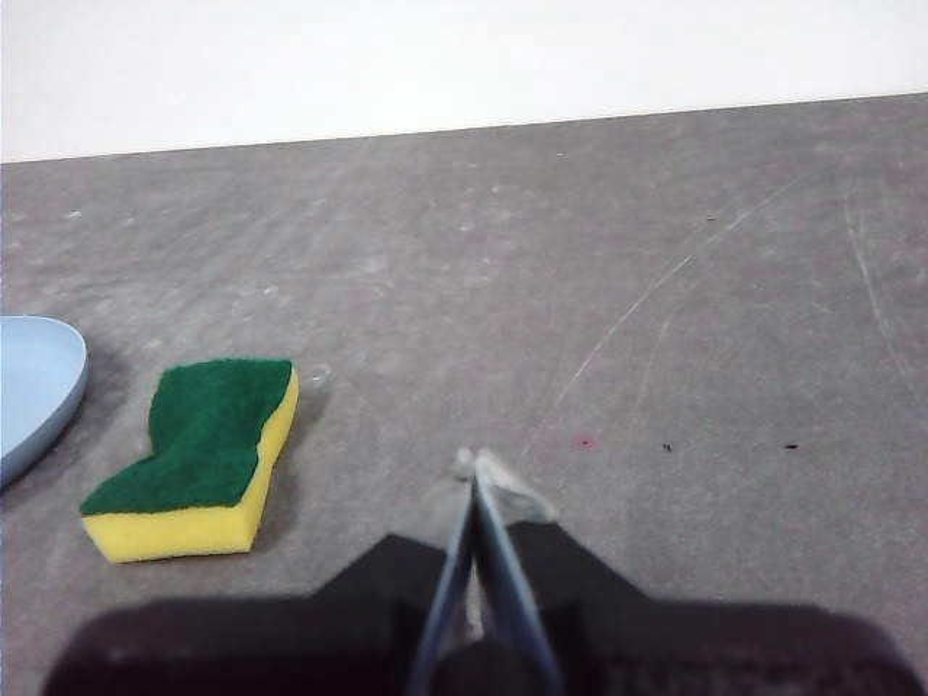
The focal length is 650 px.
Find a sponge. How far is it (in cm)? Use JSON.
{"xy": [189, 500], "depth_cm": 26.2}
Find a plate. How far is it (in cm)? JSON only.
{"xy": [44, 351], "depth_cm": 40.3}
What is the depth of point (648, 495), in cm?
27.9
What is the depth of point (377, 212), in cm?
58.0
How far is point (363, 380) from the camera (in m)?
0.37
